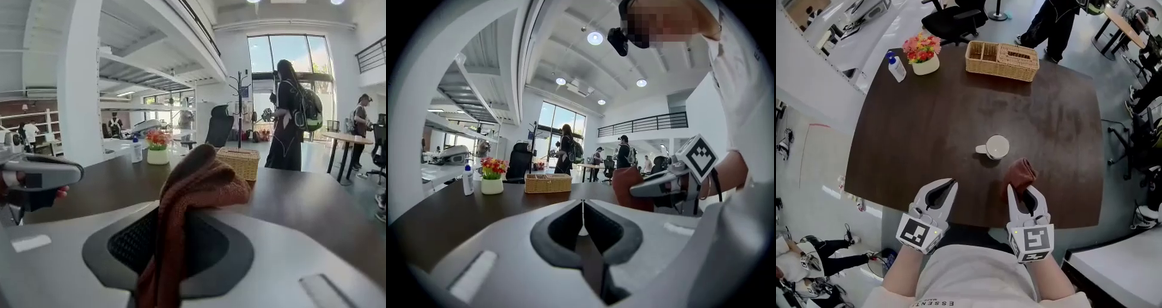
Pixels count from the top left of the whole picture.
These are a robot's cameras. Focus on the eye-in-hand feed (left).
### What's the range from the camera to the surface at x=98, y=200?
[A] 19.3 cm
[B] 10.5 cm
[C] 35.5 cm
[C] 35.5 cm

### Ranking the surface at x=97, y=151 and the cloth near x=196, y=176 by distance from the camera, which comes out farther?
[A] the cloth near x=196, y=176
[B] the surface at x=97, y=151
[B] the surface at x=97, y=151

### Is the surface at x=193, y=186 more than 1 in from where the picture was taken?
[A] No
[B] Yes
[B] Yes

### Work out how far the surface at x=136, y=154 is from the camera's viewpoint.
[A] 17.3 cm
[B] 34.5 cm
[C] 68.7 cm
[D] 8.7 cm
[C] 68.7 cm

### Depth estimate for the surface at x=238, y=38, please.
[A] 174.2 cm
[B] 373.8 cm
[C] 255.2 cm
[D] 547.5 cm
[B] 373.8 cm

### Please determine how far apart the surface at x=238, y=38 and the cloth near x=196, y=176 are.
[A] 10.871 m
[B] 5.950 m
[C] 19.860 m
[B] 5.950 m

